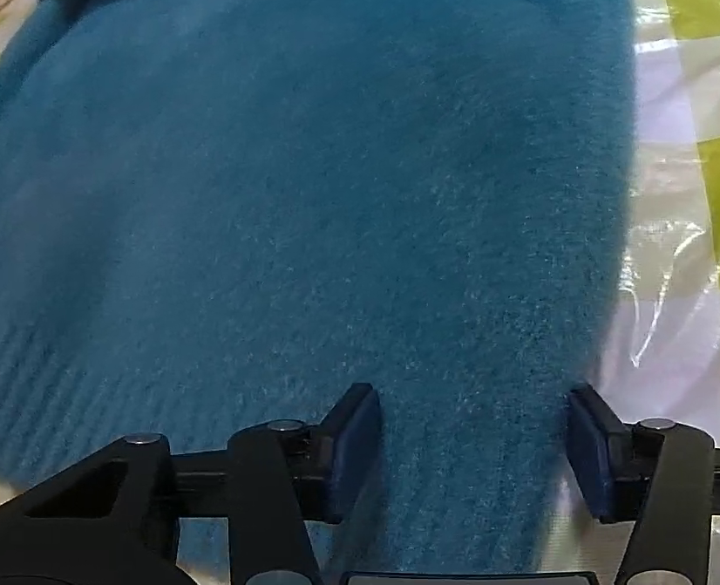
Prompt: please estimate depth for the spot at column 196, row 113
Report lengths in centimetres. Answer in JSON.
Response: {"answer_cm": 27.1}

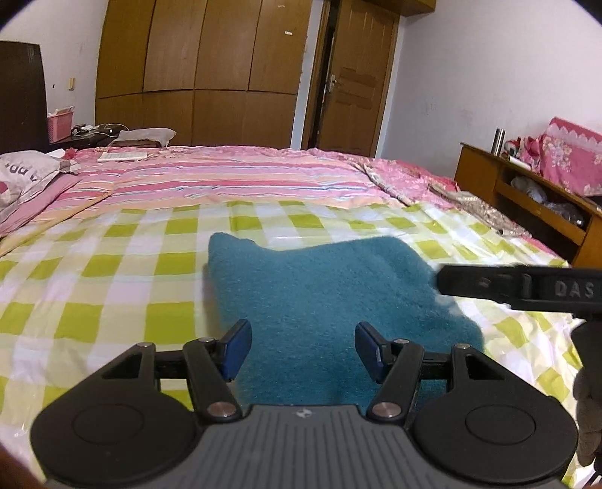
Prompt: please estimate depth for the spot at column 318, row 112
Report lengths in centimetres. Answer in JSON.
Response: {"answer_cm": 256.8}

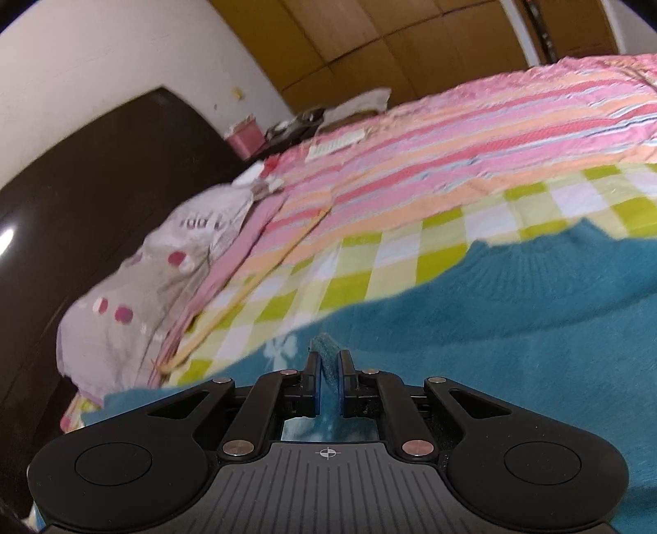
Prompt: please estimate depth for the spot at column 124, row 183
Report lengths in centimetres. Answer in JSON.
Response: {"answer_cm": 80.7}

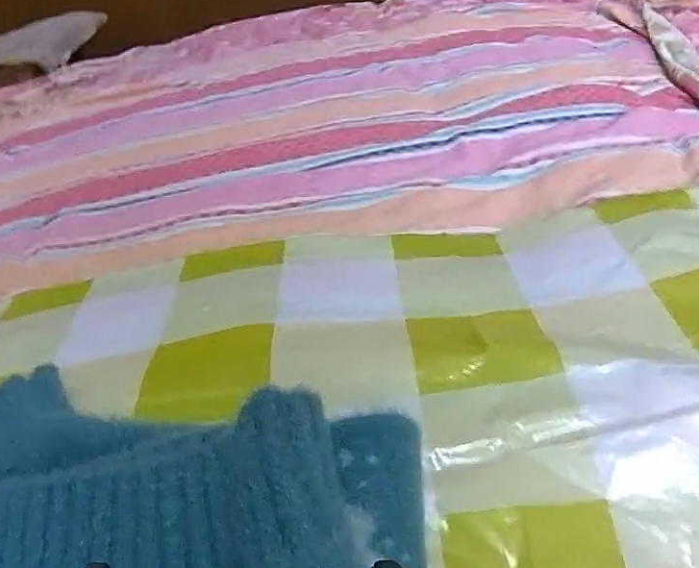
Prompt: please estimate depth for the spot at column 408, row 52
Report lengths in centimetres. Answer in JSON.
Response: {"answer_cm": 67.4}

